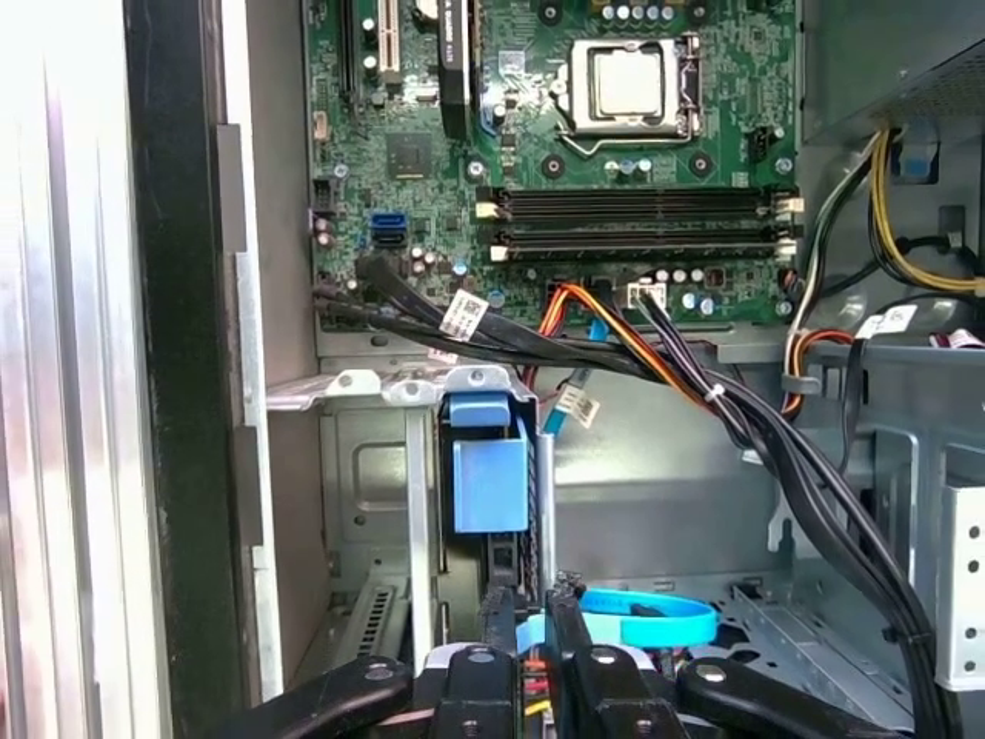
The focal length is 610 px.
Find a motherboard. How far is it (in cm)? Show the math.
Position in the image: (511, 147)
Edge pixels: (311, 162), (794, 162)
Span in pixels = 794 − 311 = 483 px
True span ≈ 24.3 cm
Depth = focal length × true span / span in pixels = 610 × 24.3 / 483 = 30.7 cm
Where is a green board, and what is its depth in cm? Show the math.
Position in the image: (747, 45)
Edge pixels: (311, 162), (791, 162)
Span in pixels = 791 − 311 = 480 px
True span ≈ 24.2 cm
Depth = focal length × true span / span in pixels = 610 × 24.2 / 480 = 30.8 cm
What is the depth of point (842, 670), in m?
0.254
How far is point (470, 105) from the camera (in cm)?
24.9
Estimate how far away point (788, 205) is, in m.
0.292
